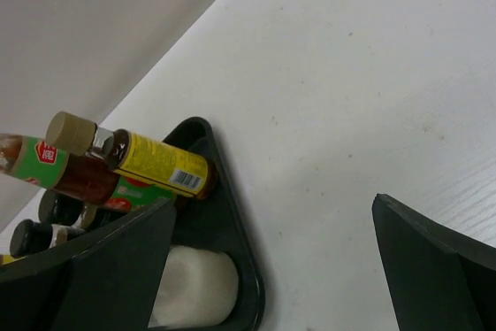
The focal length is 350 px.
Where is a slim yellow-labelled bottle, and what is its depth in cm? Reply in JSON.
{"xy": [144, 159], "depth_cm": 29.5}
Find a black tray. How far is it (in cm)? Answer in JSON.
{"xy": [210, 222], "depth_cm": 34.7}
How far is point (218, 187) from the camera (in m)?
0.36
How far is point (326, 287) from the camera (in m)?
0.26
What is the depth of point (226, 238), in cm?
32.8
